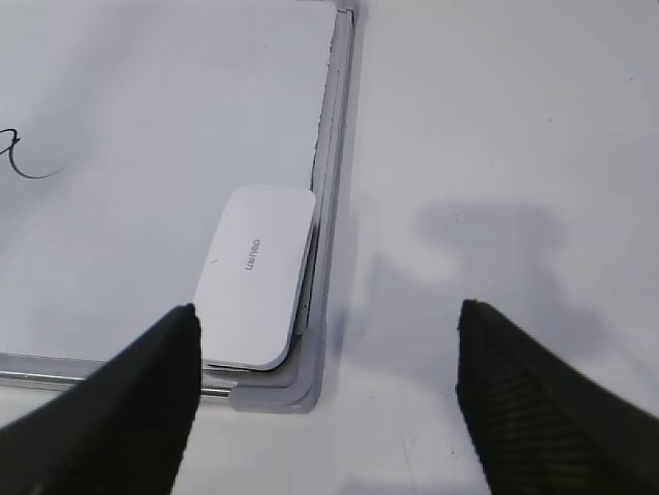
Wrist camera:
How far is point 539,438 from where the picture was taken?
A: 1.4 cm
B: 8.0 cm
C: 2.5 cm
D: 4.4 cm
B
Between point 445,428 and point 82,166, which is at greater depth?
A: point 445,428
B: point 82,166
B
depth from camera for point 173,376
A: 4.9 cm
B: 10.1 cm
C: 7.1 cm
B
